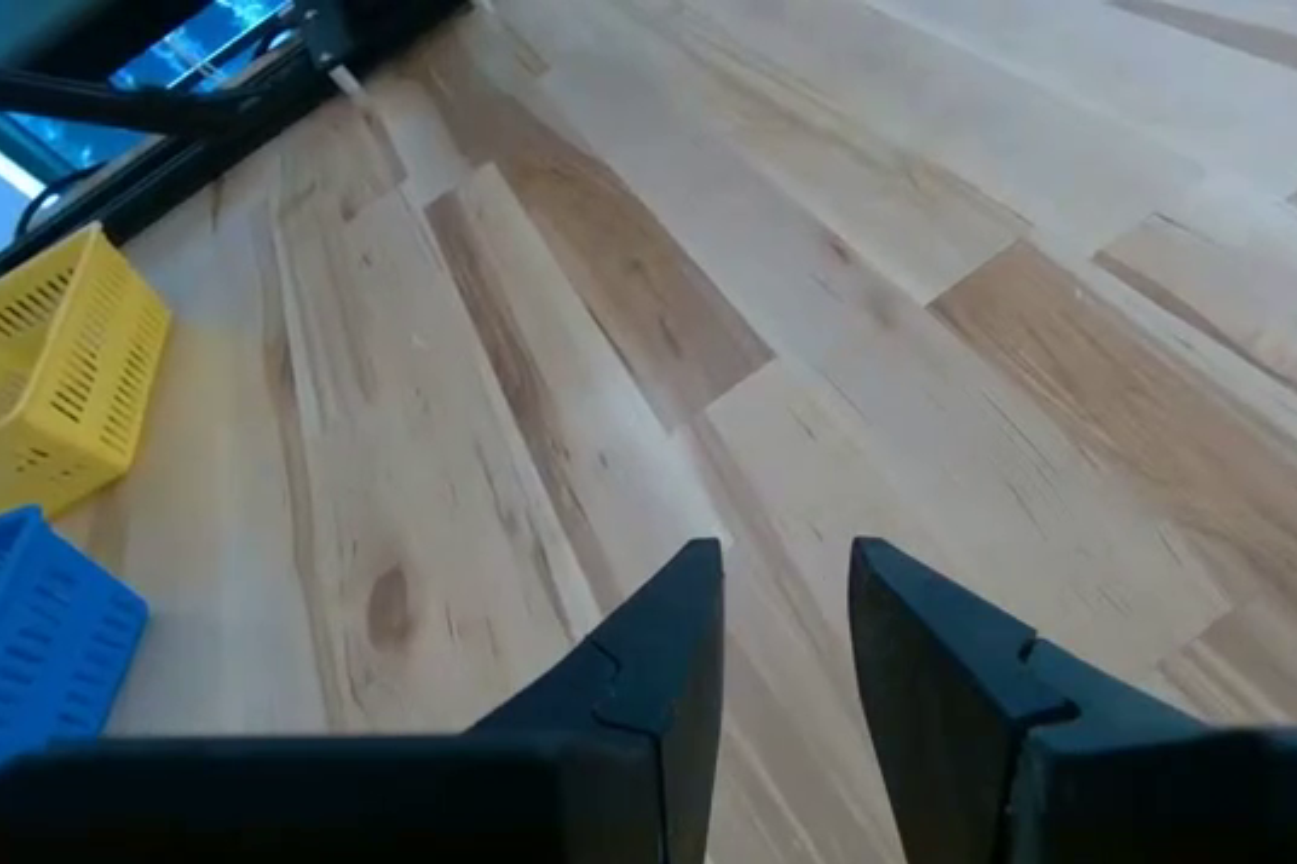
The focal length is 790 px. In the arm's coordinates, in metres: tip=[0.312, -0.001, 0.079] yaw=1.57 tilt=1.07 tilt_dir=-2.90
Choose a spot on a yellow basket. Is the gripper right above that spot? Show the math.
Yellow basket: at (42, 364)
Going straight down, the gripper lands at: (933, 747)
Gap right in the image ≈ -0.349 m
Gap up in the image ≈ 0.185 m
Image right, in the arm's axes = (cos(yaw), sin(yaw)) = (cos(1.57), sin(1.57)) = (0.001, 1.000)
Image up, in the arm's axes = (-sin(yaw), cos(yaw)) = (-1.000, 0.001)
Move = gap right × image right + gap up × image up = -0.349 × (0.001, 1.000) + 0.185 × (-1.000, 0.001) = (-0.185, -0.349) m
Target = tip + move = (0.312, -0.001) + (-0.185, -0.349) = (0.127, -0.350) m
Length of the move = √((-0.185)² + (-0.349)²) = 0.395 m
Lined up (within 0.02 m)? 0.395 ≥ 0.02, so no
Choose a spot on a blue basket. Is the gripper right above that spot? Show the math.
Blue basket: at (20, 654)
Going straight down, the gripper lands at: (933, 747)
Gap right in the image ≈ -0.281 m
Gap up in the image ≈ 0.048 m
Image right, in the arm's axes = (cos(yaw), sin(yaw)) = (cos(1.57), sin(1.57)) = (0.001, 1.000)
Image up, in the arm's axes = (-sin(yaw), cos(yaw)) = (-1.000, 0.001)
Move = gap right × image right + gap up × image up = -0.281 × (0.001, 1.000) + 0.048 × (-1.000, 0.001) = (-0.048, -0.281) m
Target = tip + move = (0.312, -0.001) + (-0.048, -0.281) = (0.264, -0.282) m
Length of the move = √((-0.048)² + (-0.281)²) = 0.285 m
Lined up (within 0.02 m)? 0.285 ≥ 0.02, so no
